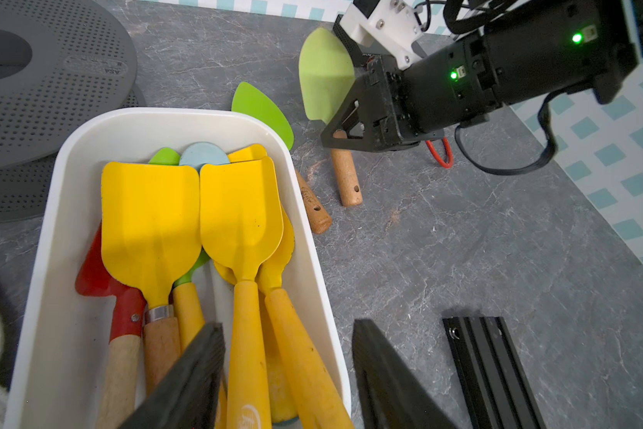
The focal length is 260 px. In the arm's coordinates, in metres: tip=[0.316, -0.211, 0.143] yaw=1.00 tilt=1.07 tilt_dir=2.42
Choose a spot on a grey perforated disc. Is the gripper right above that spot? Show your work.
Grey perforated disc: pixel (11, 118)
Spot straight below the gripper: (249, 350)
Gap right in the picture ≈ -0.170 m
Gap up in the picture ≈ 0.121 m
Picture right, in the arm's axes = (cos(yaw), sin(yaw)) = (cos(1.00), sin(1.00)) = (0.540, 0.841)
Picture up, in the arm's axes = (-sin(yaw), cos(yaw)) = (-0.841, 0.540)
Move = gap right · picture right + gap up · picture up = -0.170 · (0.540, 0.841) + 0.121 · (-0.841, 0.540) = (-0.194, -0.078) m
Target = tip + move = (0.316, -0.211) + (-0.194, -0.078) = (0.122, -0.289) m
Distance to move = √((-0.194)² + (-0.078)²) = 0.209 m
Lined up (within 0.02 m)? 0.209 ≥ 0.02, so no
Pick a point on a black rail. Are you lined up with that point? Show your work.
Black rail: pixel (488, 366)
Spot straight below the gripper: (249, 350)
Gap right in the picture ≈ 0.226 m
Gap up in the picture ≈ -0.007 m
Picture right, in the arm's axes = (cos(yaw), sin(yaw)) = (cos(1.00), sin(1.00)) = (0.540, 0.841)
Picture up, in the arm's axes = (-sin(yaw), cos(yaw)) = (-0.841, 0.540)
Move = gap right · picture right + gap up · picture up = 0.226 · (0.540, 0.841) + (-0.007) · (-0.841, 0.540) = (0.128, 0.186) m
Target = tip + move = (0.316, -0.211) + (0.128, 0.186) = (0.444, -0.025) m
Distance to move = √(0.128² + 0.186²) = 0.226 m
Lined up (within 0.02 m)? 0.226 ≥ 0.02, so no
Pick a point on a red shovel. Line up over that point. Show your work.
Red shovel: pixel (94, 271)
Spot straight below the gripper: (249, 350)
Gap right in the picture ≈ -0.104 m
Gap up in the picture ≈ 0.042 m
Picture right, in the arm's axes = (cos(yaw), sin(yaw)) = (cos(1.00), sin(1.00)) = (0.540, 0.841)
Picture up, in the arm's axes = (-sin(yaw), cos(yaw)) = (-0.841, 0.540)
Move = gap right · picture right + gap up · picture up = -0.104 · (0.540, 0.841) + 0.042 · (-0.841, 0.540) = (-0.091, -0.065) m
Target = tip + move = (0.316, -0.211) + (-0.091, -0.065) = (0.225, -0.276) m
Distance to move = √((-0.091)² + (-0.065)²) = 0.112 m
Lined up already (within 0.02 m)? 0.112 ≥ 0.02, so no
